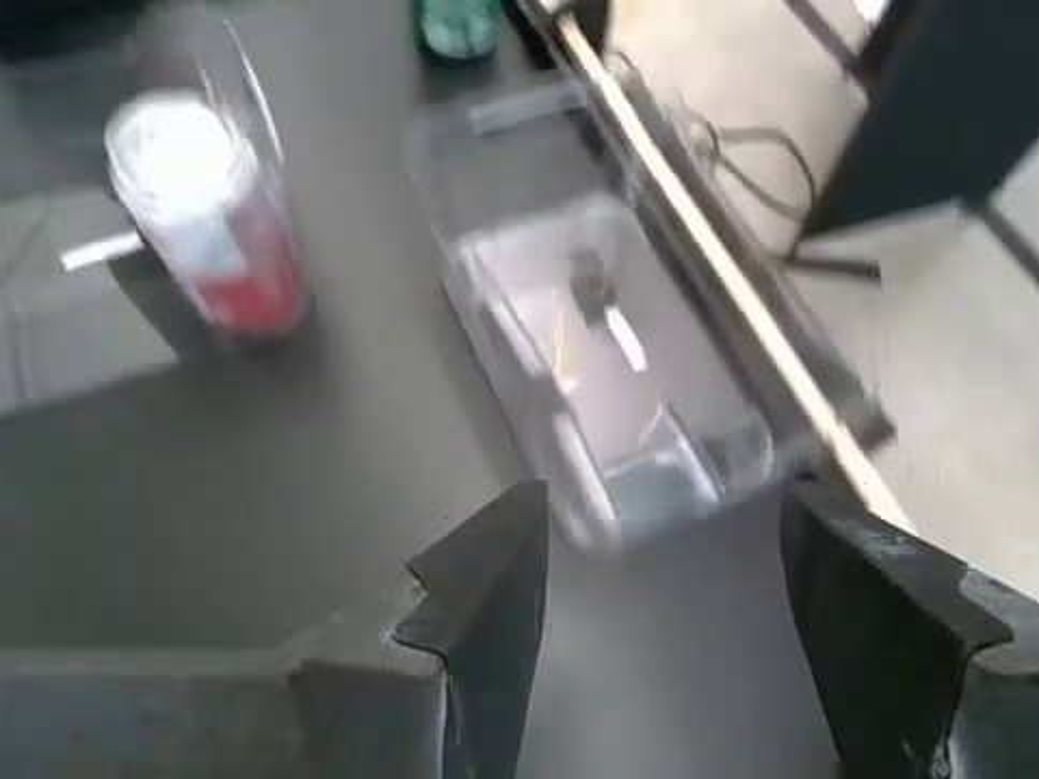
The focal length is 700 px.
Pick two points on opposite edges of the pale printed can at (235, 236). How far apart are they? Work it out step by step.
Actual span ~ 14.3 cm
Edge pixels: (137, 98), (298, 323)
Apparent span = sqrt((298 - 137)**2 + (323 - 98)**2) = 277 px
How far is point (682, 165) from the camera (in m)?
0.532
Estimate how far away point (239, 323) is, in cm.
41.2
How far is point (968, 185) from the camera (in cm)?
156.5
